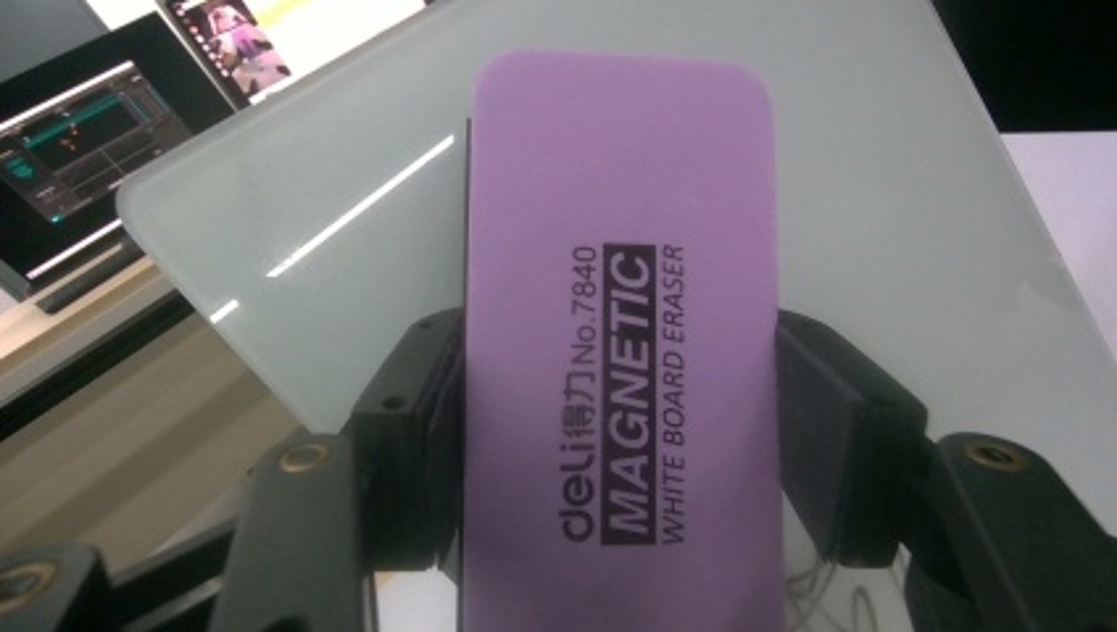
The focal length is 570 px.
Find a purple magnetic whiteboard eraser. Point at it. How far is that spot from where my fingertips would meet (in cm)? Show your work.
Where the fingertips would meet: pixel (607, 354), depth ≈ 11.4 cm
Purple magnetic whiteboard eraser: pixel (620, 327), depth ≈ 8.5 cm
Forward = object depth - fingertip depth = 8.5 - 11.4 = -2.9 cm
Right of the fingertips ≈ 0.0 cm
Down from the fingertips ≈ -0.6 cm
Straight-line distance = sqrt(forward^2 + right^2 + down^2) = sqrt((-2.9)^2 + 0.0^2 + (-0.6)^2) = 3.0 cm
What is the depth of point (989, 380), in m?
0.181
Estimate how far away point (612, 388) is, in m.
0.083
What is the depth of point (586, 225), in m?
0.085
